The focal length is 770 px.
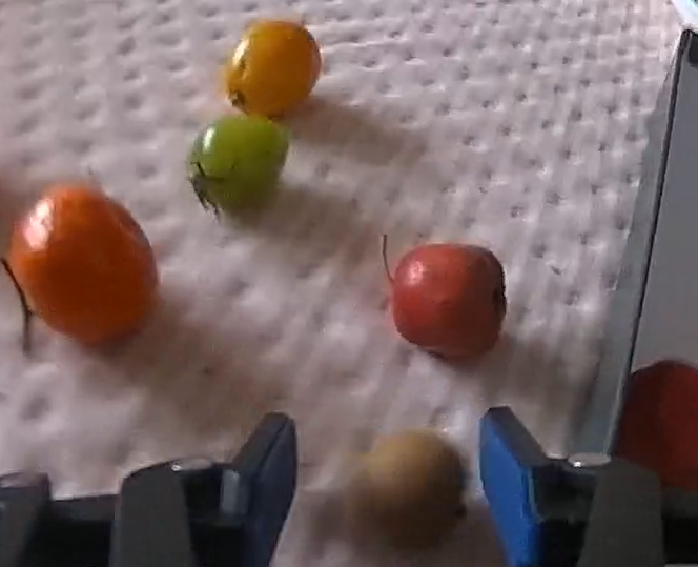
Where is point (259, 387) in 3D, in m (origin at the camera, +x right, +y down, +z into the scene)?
(-0.023, 0.026, 0.195)

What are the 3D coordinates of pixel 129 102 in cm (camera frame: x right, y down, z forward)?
(-8.0, -6.5, 27.1)

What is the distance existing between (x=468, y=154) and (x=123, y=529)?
222 mm

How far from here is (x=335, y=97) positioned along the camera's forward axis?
0.29 metres

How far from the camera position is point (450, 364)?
0.21 metres

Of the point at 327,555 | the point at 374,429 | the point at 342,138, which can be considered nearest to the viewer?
the point at 327,555

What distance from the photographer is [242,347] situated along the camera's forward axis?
20.3 centimetres

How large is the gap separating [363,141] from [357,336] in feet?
0.29

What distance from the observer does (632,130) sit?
30.9 centimetres

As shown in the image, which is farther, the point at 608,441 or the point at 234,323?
the point at 234,323

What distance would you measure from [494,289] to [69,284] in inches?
4.16

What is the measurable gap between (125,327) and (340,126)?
0.404 ft

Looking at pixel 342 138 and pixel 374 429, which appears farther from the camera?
pixel 342 138

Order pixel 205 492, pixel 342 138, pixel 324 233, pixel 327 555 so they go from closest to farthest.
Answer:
pixel 205 492 → pixel 327 555 → pixel 324 233 → pixel 342 138

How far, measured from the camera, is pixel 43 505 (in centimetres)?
8.2

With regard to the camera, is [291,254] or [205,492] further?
[291,254]

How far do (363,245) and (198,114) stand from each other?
8.3 cm

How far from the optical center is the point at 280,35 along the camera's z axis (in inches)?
10.36

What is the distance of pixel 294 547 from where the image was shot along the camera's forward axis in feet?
0.54

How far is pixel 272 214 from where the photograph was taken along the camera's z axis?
0.24 metres

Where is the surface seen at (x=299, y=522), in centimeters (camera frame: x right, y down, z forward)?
(-1.2, 5.4, 17.0)

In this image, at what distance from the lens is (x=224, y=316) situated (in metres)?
0.21

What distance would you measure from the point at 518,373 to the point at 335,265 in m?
0.06
